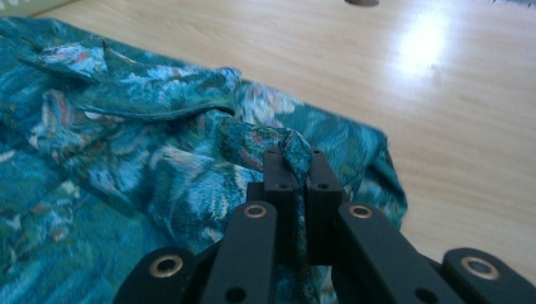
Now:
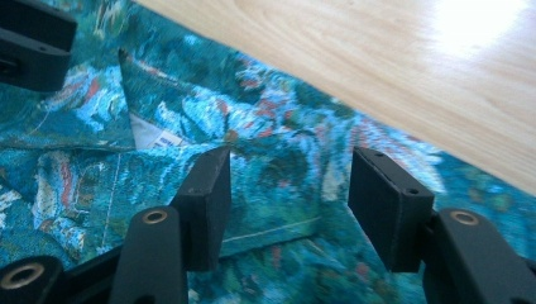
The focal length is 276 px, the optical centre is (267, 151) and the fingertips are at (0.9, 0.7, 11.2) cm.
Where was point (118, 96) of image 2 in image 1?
[101, 63]
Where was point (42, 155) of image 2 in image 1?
[44, 92]
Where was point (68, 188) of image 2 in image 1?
[65, 113]
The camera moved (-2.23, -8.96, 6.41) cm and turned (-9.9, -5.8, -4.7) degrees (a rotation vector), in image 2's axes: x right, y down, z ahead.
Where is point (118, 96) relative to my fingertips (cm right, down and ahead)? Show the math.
In image 1: (101, 63)
Lens distortion: small
Corrected for the turn = (101, 63) rotated by (9.9, 5.8, 4.7) degrees = (136, 0)
Parallax in y = 0 − 96 = -96 px
Pixels from centre = 0 − 151 = -151 px
Depth = (focal length × move down − pixels from centre × move ahead) ÷ parallax = (276 × (-8.96) − (-151) × 6.41) ÷ (-96) = (-2472.96 − (-967.91)) ÷ (-96) = -1505.05 ÷ (-96) = 15.7 cm
Right of the camera = (x − centre x) × depth ÷ focal length = (118 − 267) × 15.7 ÷ 276 = -8.5 cm
Down from the camera = (y − centre y) × depth ÷ focal length = (96 − 151) × 15.7 ÷ 276 = -3.1 cm
Offset = (right, down, depth) − fingertips = (-8.5, -3.1, 15.7) − (0.9, 0.7, 11.2) = (-9.4, -3.8, 4.5) cm
Between the fingers? no
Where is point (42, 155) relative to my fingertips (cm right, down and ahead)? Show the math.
In image 1: (44, 92)
Lens distortion: small
Corrected for the turn = (44, 92) rotated by (9.9, 5.8, 4.7) degrees = (83, 29)
Parallax in y = 29 − 155 = -126 px
Pixels from centre = 29 − 151 = -122 px
Depth = (focal length × move down − pixels from centre × move ahead) ÷ parallax = (276 × (-8.96) − (-122) × 6.41) ÷ (-126) = (-2472.96 − (-782.02)) ÷ (-126) = -1690.94 ÷ (-126) = 13.4 cm
Right of the camera ≈ -11.1 cm
Down from the camera ≈ 0.2 cm
Offset = (right, down, depth) − fingertips = (-11.1, 0.2, 13.4) − (0.9, 0.7, 11.2) = (-12.0, -0.5, 2.2) cm
Between the fingers? no
